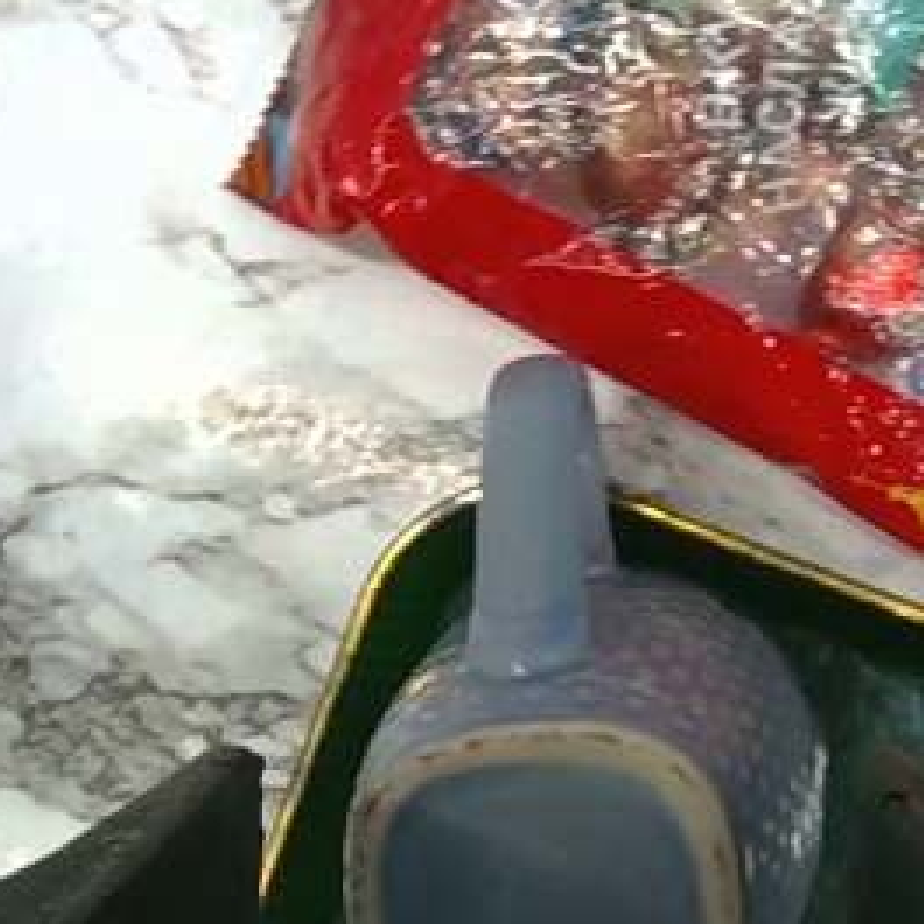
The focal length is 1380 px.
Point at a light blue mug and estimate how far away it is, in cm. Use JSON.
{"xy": [582, 831], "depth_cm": 14.6}
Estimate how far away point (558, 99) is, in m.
0.204
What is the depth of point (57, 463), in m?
0.249
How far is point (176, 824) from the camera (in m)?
0.117
